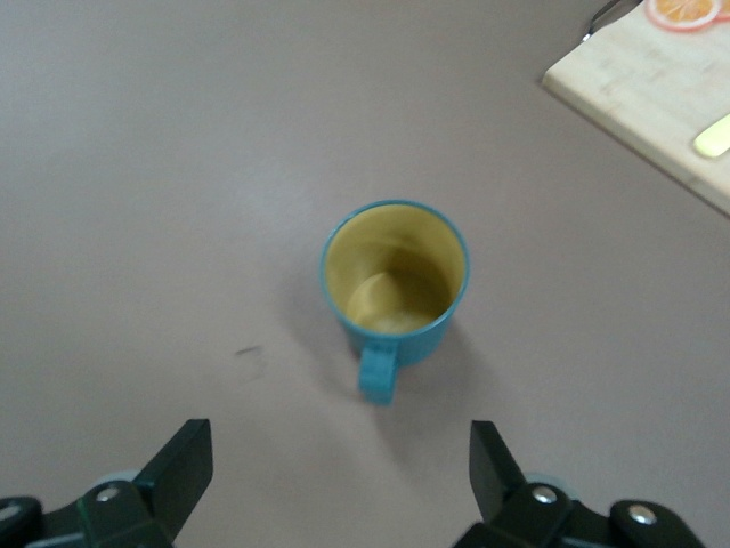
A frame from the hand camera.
Hey, could you tell me where the small handle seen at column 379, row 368 sits relative to the gripper camera? Give me x, y, z in mm, with the axes defined as x forward, y left, z up. (231, -6, -47)
What translation, in mm, carries the fingertip point onto the cup? Express it along the camera axes: x forward, y left, z up. (167, -29, 72)
